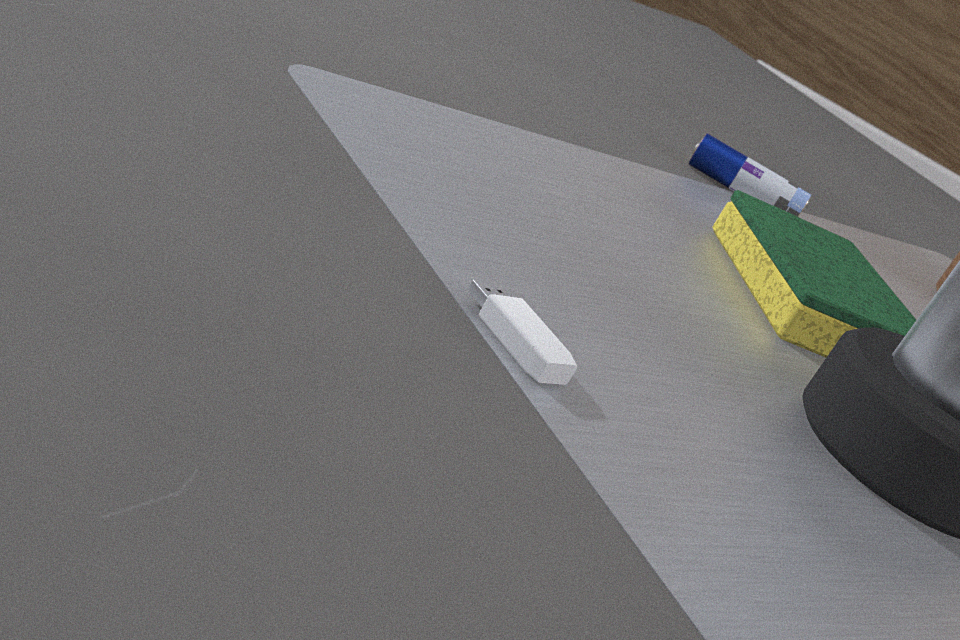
Which of point (895, 327) and point (397, 633) is at the greater distance from the camera?
point (895, 327)
I'd like the distance from the camera to the battery at (746, 175). (Unit: centimetres) Number only.
72.6
Let me know the depth of the sponge at (806, 276). (Unit: centimetres) Number only.
56.1
Along the optical axis, what's the offset from the plug at (523, 334) to point (727, 219)? (Unit: centimetres) Number only.
22.7
From the plug at (523, 334), how far is the sponge at (806, 276)? (Unit: centimetres) Number only.
20.4
I need to know which is nearer the camera, point (891, 345) or point (851, 6).
point (891, 345)
